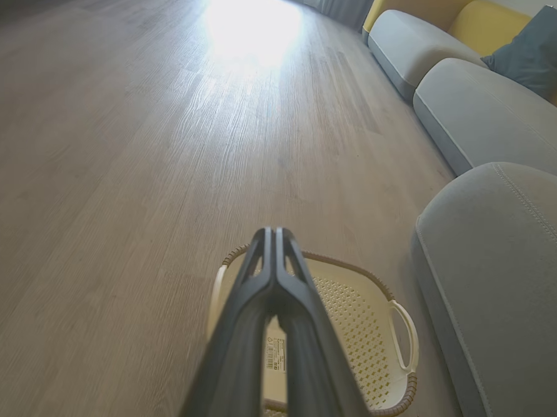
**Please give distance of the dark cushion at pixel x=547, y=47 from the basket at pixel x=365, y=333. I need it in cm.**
Roughly 172.0 cm.

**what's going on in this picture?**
a gripper is held over a cream basket on a wood-look floor, next to a grey and yellow sofa with a dark cushion on it.

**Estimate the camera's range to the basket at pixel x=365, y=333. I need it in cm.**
Roughly 54.1 cm.

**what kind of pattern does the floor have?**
wood grain planks

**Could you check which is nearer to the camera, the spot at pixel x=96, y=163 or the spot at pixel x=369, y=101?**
The spot at pixel x=96, y=163.

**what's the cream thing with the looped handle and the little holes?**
a plastic basket

